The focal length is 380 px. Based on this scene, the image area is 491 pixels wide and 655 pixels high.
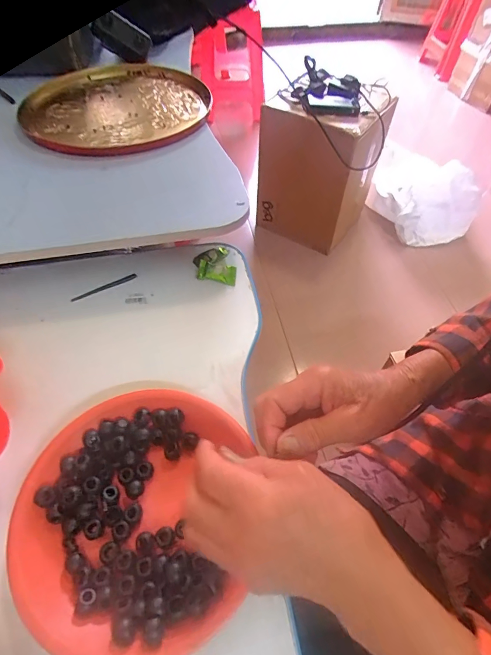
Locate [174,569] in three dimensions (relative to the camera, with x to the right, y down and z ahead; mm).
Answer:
(-52, 178, 276)

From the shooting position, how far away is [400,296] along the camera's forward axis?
1.49 m

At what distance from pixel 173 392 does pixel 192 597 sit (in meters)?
0.16

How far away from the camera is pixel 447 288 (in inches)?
62.56

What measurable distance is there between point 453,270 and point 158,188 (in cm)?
142.5

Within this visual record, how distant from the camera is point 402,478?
1.258ft

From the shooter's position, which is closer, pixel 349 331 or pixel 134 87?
pixel 134 87

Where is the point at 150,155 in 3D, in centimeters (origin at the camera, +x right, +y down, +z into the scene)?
(-13.4, -24.2, 52.9)

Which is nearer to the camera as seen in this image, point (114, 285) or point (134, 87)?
point (114, 285)

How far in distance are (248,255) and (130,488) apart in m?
1.06

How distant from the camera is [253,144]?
2.36 meters

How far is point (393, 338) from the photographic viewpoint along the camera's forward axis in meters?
1.45

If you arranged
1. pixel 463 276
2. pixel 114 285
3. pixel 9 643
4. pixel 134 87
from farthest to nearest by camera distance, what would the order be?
pixel 463 276 → pixel 134 87 → pixel 114 285 → pixel 9 643

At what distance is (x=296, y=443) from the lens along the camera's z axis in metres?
0.29

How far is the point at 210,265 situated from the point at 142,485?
26.3 centimetres

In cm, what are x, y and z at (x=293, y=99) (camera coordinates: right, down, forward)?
(16.0, -75.6, 124.3)

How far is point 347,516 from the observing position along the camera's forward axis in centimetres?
22.0

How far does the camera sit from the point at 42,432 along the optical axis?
349mm

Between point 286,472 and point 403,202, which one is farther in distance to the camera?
point 403,202

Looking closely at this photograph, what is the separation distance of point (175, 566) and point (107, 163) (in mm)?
470

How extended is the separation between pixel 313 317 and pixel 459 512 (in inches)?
39.02

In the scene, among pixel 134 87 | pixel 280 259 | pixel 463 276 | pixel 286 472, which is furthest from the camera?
pixel 463 276

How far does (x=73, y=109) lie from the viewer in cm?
58.7
